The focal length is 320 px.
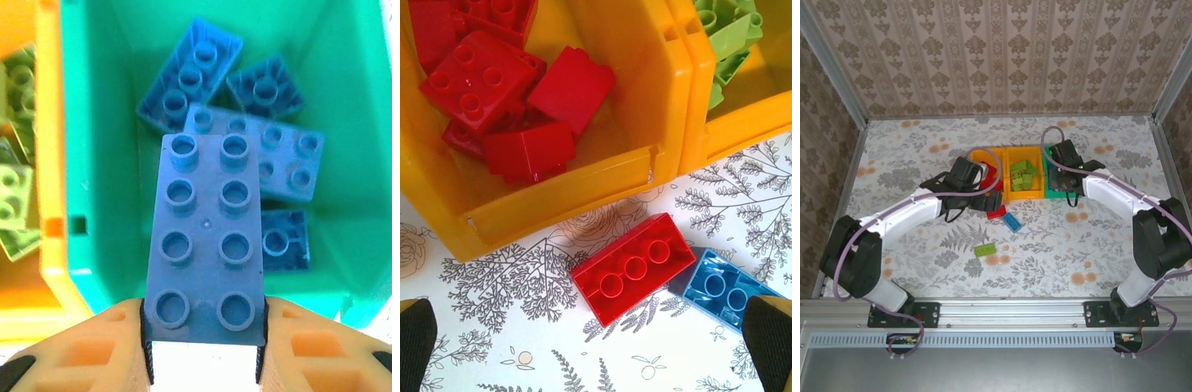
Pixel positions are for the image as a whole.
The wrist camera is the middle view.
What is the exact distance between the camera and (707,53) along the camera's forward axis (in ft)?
0.43

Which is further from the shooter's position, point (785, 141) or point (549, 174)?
point (785, 141)

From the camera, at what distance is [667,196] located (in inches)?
8.06

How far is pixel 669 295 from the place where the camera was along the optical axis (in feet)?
0.65

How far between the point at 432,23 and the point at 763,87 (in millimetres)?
211

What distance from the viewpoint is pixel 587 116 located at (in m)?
0.16

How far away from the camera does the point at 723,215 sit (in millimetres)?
211

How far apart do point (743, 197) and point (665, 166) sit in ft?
0.28

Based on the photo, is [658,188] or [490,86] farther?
[658,188]

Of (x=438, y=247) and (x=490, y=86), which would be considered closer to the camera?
(x=490, y=86)

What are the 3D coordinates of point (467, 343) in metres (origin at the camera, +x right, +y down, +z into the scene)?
(-0.071, 0.081, 0.171)

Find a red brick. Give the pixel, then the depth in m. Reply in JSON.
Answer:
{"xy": [633, 265], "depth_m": 0.175}

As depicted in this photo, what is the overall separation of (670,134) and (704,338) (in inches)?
5.18

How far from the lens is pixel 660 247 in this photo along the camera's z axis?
0.583 feet

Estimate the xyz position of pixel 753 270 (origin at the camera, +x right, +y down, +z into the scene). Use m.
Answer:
(0.103, 0.049, 0.211)

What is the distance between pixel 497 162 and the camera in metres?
0.15

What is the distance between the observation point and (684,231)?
8.05 inches

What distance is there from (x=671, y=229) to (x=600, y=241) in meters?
0.04
